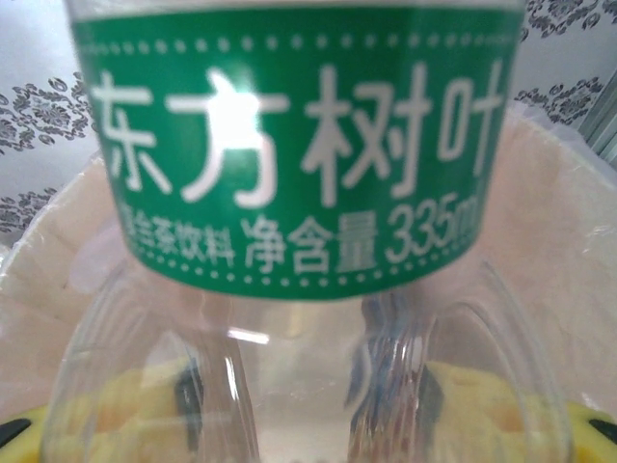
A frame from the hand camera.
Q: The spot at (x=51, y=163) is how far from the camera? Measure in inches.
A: The camera is 16.7 in from the spot at (x=51, y=163).
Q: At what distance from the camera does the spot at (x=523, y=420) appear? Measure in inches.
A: 2.8 in from the camera.
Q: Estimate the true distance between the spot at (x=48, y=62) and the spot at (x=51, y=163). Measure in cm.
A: 14.3 cm or so.
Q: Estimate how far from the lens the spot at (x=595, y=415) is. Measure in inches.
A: That's 2.5 in.
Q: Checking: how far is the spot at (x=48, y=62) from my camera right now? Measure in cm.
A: I'd estimate 31.9 cm.
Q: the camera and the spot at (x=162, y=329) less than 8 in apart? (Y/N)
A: Y
